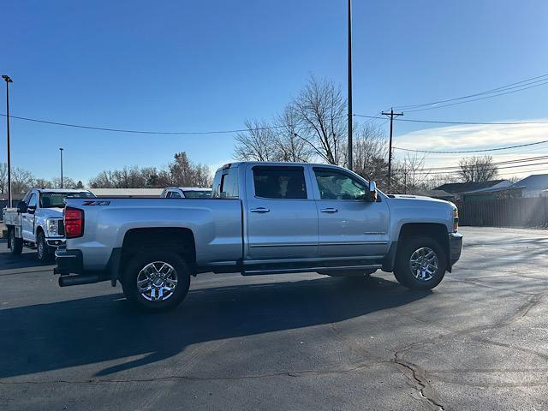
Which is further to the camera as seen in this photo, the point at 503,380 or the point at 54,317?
the point at 54,317

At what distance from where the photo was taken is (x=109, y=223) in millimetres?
6523

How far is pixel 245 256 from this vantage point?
724 centimetres

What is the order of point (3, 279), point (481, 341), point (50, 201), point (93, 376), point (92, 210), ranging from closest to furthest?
point (93, 376), point (481, 341), point (92, 210), point (3, 279), point (50, 201)

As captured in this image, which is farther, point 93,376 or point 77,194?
point 77,194

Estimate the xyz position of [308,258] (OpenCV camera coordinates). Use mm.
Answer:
(561, 852, 7617)

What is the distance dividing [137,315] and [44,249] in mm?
7327

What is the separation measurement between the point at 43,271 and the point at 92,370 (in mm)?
8013

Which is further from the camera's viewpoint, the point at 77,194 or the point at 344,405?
the point at 77,194

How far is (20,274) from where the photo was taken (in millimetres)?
11289

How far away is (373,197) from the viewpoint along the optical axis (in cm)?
783

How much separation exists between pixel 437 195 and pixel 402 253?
59963mm

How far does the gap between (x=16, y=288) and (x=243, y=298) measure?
187 inches

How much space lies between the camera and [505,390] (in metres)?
4.10

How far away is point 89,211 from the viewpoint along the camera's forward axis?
255 inches

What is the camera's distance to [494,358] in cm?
489

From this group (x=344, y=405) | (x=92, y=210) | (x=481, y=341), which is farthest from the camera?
(x=92, y=210)

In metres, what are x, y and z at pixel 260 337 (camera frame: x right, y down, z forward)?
(-0.16, 1.61, 5.72)

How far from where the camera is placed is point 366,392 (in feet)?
13.4

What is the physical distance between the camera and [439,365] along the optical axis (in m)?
4.71

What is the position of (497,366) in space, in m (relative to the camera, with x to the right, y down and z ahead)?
(2.21, 1.59, 4.67)

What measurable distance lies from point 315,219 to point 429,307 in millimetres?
2192

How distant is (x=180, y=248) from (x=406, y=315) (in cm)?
344
